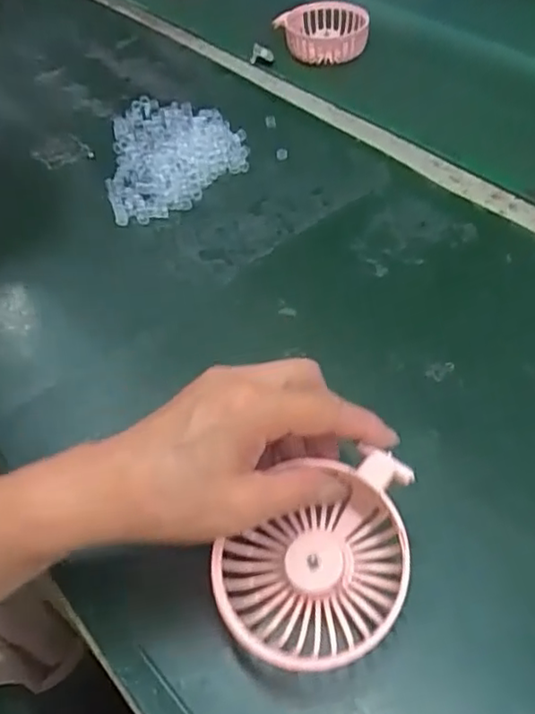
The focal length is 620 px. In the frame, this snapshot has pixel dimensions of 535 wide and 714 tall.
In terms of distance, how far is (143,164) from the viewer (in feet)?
1.820

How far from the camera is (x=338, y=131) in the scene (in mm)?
574

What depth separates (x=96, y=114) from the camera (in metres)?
0.629

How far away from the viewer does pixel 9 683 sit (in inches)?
35.52

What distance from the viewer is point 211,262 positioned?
0.475 metres

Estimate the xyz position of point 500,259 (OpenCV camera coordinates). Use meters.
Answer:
(0.171, -0.071, 0.449)

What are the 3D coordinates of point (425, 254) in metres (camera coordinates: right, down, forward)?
(0.118, -0.076, 0.459)

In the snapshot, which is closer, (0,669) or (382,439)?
(382,439)

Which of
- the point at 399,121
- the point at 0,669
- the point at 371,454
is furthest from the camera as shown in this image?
the point at 0,669

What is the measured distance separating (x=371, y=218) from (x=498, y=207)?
0.103 meters

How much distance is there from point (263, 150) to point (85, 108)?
0.209m

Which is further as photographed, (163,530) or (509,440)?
(509,440)

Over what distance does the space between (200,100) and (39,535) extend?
1.675ft

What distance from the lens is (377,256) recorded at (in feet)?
1.511

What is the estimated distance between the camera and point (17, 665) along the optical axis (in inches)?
34.70

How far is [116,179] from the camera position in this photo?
1.790ft

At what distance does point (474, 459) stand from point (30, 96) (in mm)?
608

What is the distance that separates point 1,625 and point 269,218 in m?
0.711

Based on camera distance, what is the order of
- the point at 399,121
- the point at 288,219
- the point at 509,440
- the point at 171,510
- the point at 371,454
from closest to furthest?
the point at 171,510
the point at 371,454
the point at 509,440
the point at 288,219
the point at 399,121

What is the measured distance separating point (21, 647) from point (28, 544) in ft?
2.440

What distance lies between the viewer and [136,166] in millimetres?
555

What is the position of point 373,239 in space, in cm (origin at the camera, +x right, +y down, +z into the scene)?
(8.1, -9.0, 47.5)

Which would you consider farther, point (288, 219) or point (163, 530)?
point (288, 219)
